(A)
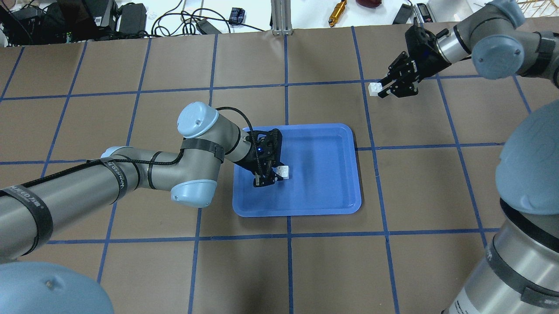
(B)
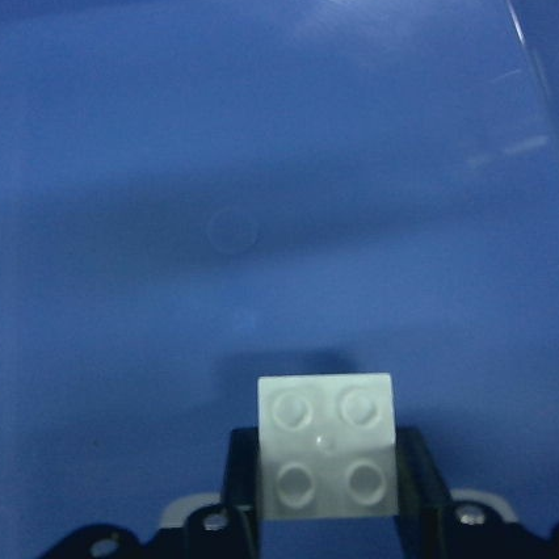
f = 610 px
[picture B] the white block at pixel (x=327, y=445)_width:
3 cm
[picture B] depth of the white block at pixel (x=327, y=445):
14 cm
